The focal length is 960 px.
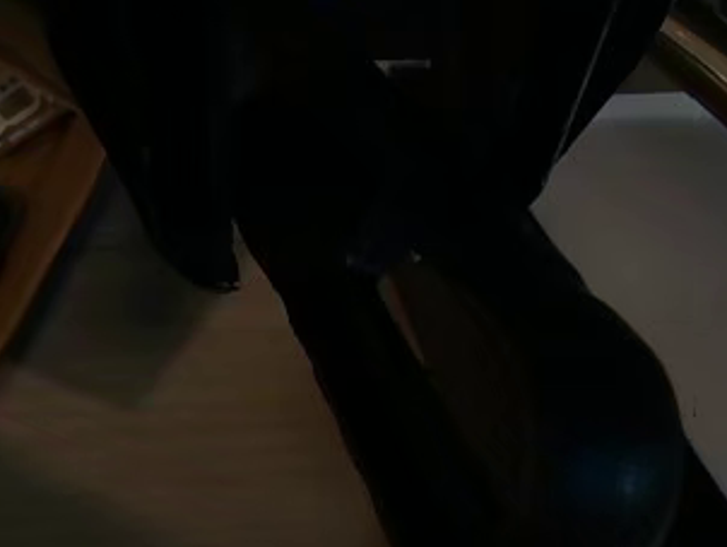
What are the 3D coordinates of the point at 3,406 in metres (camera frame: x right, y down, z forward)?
(-0.318, 0.115, 0.806)

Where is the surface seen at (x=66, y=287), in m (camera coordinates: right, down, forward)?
(-0.246, 0.011, 0.770)

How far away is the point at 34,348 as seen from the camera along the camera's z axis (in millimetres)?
787

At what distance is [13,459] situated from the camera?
32.79 inches

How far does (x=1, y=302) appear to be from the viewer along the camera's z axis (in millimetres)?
652

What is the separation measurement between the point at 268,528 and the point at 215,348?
0.709ft

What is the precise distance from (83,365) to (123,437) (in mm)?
86

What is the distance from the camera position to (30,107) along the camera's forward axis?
0.662m

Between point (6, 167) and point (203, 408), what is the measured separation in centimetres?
28.2

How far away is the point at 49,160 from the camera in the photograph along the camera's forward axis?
0.688 m

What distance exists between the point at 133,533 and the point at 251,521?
0.117m

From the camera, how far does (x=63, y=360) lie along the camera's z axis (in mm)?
798

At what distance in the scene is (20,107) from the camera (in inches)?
26.05

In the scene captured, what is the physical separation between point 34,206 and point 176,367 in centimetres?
21.0

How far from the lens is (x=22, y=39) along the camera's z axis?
0.578 metres

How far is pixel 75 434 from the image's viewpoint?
83.5 cm

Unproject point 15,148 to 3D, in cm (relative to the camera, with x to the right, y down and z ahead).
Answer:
(-25.4, -9.2, 68.5)
